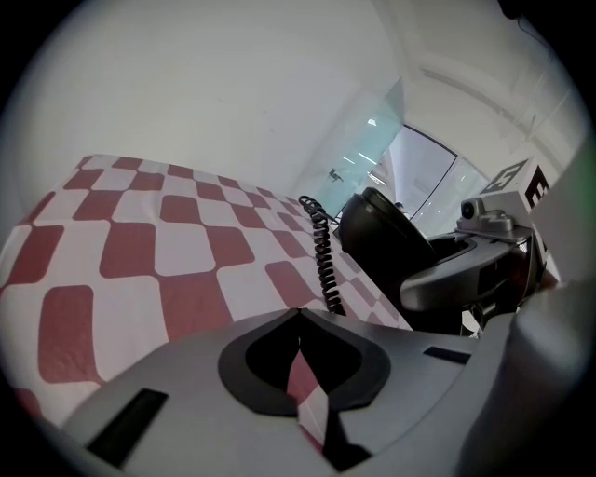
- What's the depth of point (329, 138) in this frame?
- 110.2 centimetres
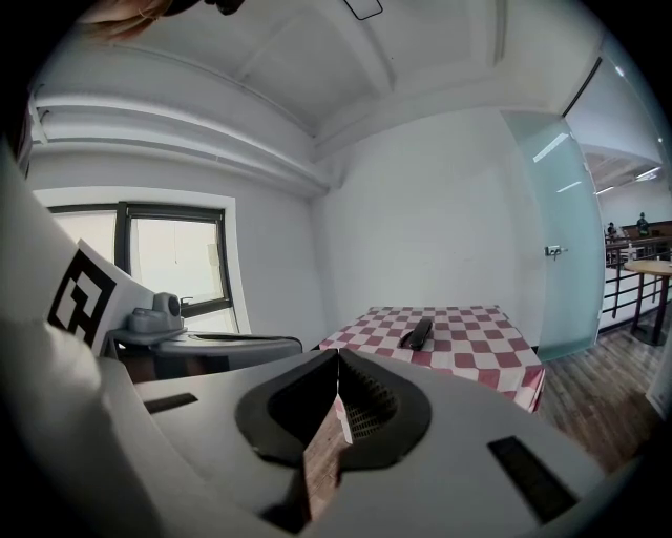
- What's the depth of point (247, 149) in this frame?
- 95.6 centimetres
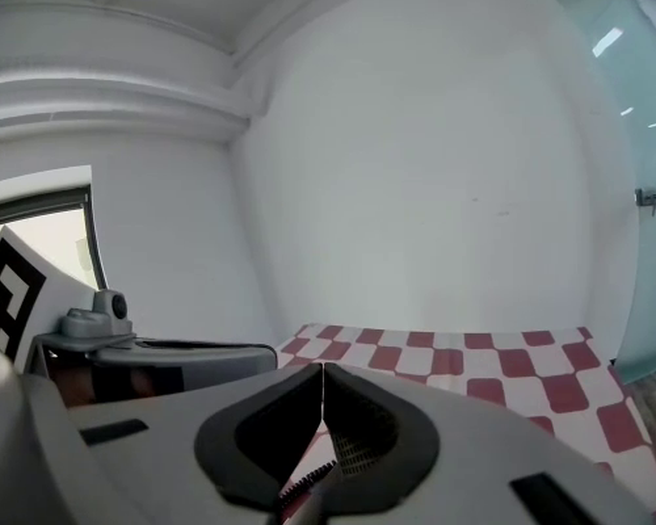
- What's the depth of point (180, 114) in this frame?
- 87.2 centimetres
